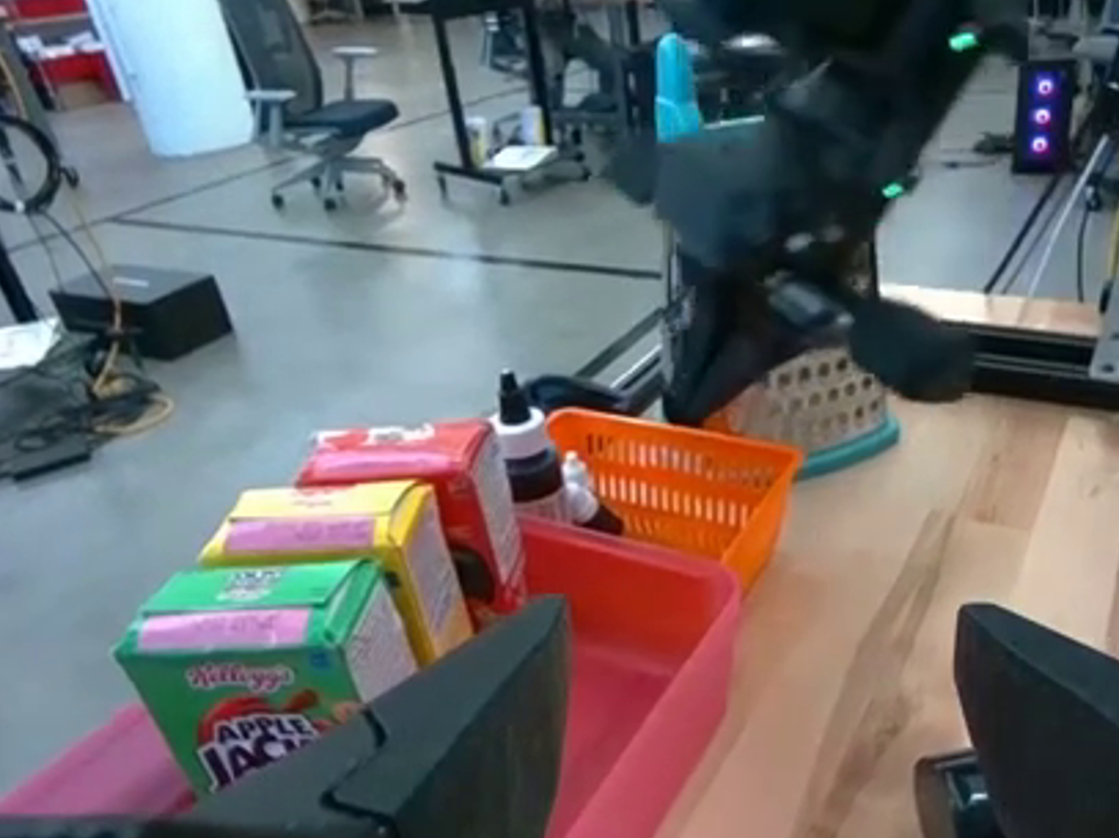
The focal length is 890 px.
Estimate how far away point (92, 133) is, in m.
5.28
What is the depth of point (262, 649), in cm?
26.7
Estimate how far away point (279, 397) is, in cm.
266.8
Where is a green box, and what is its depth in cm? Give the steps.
Location: (265, 649)
Edges: (151, 712), (382, 577)
Span in pixels = sqrt((382 - 151)^2 + (712 - 577)^2) = 268 px
True span ≈ 8.3 cm
Distance = focal length * true span / span in pixels = 890 * 8.3 / 268 = 27.6 cm
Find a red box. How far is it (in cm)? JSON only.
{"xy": [446, 454], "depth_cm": 35.1}
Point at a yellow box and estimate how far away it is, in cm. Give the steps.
Location: (375, 517)
Edges: (246, 495), (459, 591)
Span in pixels = sqrt((459 - 246)^2 + (591 - 495)^2) = 234 px
True span ≈ 8.5 cm
Distance = focal length * true span / span in pixels = 890 * 8.5 / 234 = 32.3 cm
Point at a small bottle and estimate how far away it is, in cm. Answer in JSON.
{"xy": [575, 476], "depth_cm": 48.0}
